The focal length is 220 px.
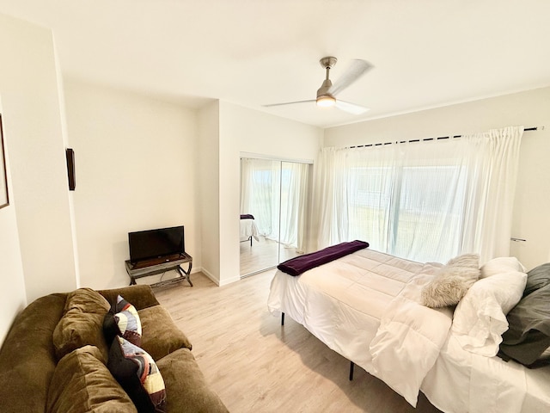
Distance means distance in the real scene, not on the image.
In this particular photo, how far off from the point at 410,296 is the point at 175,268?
293cm

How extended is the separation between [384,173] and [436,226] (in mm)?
1019

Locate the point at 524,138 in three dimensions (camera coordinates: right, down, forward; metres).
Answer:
(2.66, -0.73, 2.36)

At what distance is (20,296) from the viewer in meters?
1.46

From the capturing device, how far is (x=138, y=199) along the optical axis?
2.95 metres

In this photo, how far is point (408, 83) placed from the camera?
230 centimetres

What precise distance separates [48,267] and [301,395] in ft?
7.06

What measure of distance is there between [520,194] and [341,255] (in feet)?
6.64

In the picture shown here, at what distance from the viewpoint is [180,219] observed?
3.34m

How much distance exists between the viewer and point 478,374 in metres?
1.17

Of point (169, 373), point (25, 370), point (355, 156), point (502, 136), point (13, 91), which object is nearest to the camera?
point (25, 370)

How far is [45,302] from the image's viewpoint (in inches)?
55.1

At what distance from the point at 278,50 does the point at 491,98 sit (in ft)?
8.51

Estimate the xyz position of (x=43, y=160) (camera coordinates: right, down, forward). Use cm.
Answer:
(-168, -33, 161)

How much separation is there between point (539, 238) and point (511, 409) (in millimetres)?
2145

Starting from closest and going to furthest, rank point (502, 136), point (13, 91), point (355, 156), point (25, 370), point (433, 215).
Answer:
point (25, 370)
point (13, 91)
point (502, 136)
point (433, 215)
point (355, 156)

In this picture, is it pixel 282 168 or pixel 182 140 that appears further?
pixel 282 168

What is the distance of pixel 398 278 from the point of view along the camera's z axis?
2.07 m

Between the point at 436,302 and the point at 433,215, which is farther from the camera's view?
the point at 433,215

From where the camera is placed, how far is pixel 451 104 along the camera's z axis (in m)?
2.81

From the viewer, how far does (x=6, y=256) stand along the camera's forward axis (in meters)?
1.30

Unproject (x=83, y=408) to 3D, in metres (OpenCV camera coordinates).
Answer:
(-0.65, 0.68, 0.75)

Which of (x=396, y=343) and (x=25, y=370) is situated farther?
(x=396, y=343)
